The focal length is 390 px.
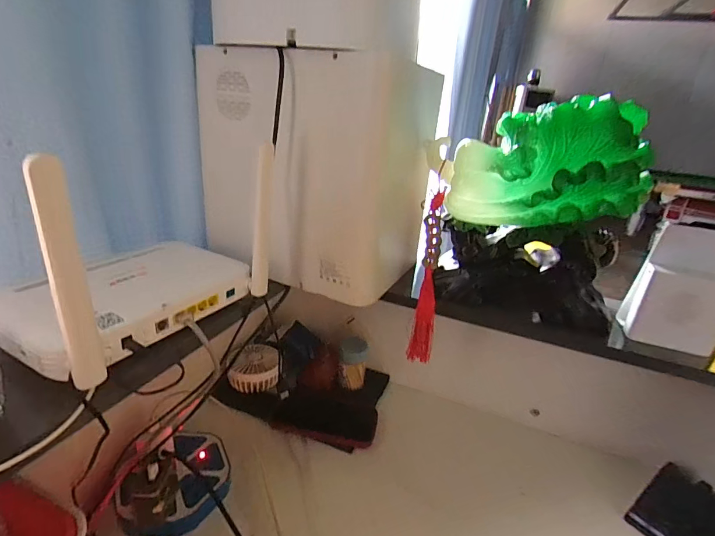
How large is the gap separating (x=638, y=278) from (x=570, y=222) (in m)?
0.100

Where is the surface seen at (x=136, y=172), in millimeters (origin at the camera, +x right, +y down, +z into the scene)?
(-279, -121, 492)

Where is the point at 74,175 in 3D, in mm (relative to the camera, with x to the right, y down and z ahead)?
(-286, -93, 395)

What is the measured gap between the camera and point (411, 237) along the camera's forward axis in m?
0.558

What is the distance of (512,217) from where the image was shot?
1.520ft

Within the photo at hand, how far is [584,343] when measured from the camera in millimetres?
482

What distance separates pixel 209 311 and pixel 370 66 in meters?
0.300

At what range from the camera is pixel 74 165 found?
1.289 feet

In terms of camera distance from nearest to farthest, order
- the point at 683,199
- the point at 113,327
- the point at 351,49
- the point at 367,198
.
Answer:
the point at 113,327
the point at 351,49
the point at 367,198
the point at 683,199

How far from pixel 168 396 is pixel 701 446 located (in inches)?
26.84

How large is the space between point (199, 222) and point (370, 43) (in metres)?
0.326

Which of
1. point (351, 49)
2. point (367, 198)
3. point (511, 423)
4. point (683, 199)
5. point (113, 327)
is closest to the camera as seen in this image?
point (113, 327)

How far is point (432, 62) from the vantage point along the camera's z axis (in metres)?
1.499

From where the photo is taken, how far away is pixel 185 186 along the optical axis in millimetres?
525

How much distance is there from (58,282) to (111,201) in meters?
0.252

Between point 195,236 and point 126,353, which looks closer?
point 126,353

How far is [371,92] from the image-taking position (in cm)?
39.4

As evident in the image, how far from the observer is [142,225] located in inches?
20.50

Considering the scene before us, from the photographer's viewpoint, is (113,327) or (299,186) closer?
(113,327)

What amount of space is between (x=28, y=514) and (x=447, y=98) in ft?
5.199

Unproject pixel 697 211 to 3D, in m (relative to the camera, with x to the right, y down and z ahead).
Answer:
(1.793, -0.297, 2.058)

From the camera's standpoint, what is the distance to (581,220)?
43.1cm

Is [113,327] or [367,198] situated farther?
[367,198]
